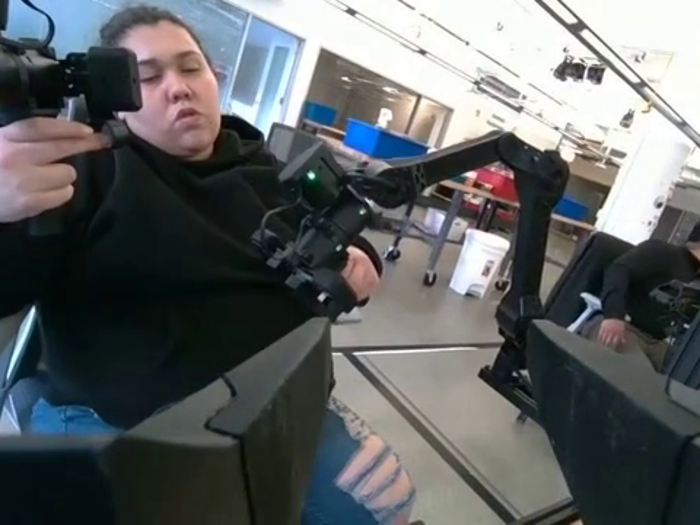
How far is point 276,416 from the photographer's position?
71 millimetres

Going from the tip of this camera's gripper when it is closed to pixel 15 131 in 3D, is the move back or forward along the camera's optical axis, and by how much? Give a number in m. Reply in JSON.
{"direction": "forward", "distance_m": 0.279}

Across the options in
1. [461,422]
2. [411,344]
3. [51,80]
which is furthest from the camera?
[411,344]

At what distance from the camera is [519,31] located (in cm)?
501.9

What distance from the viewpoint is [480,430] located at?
229.7 centimetres

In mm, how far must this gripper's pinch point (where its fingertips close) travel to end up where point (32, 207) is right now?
415

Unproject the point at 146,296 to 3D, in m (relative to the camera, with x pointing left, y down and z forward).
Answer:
(0.263, 0.045, 0.640)

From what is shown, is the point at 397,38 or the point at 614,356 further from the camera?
the point at 397,38

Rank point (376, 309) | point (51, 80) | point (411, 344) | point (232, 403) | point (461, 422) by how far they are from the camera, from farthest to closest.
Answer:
1. point (376, 309)
2. point (411, 344)
3. point (461, 422)
4. point (51, 80)
5. point (232, 403)

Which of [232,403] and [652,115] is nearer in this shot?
[232,403]

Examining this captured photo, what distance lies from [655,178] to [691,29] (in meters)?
1.330

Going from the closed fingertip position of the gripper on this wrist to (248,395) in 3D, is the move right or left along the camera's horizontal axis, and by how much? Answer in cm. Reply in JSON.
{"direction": "left", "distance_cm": 3.4}

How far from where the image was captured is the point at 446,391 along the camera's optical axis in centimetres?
257.2

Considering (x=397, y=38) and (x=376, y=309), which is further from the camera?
(x=397, y=38)

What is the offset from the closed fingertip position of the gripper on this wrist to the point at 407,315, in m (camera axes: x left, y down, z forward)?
(-0.409, 0.372, 3.361)

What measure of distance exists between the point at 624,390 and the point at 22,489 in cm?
7.3

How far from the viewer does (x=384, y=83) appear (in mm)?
5110

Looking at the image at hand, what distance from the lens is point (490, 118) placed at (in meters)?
5.291

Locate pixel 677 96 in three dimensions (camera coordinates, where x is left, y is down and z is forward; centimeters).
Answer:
(-307.2, -155.4, 417.6)

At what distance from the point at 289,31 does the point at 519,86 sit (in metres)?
2.547

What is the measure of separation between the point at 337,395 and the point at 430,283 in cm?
228.5

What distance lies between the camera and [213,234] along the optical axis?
65.8 centimetres

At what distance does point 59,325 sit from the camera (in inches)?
25.95

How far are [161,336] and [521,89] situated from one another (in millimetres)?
5405

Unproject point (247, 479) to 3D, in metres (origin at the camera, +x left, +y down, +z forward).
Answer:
(0.013, 0.028, 0.062)

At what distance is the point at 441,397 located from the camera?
2497mm

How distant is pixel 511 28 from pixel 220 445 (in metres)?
5.850
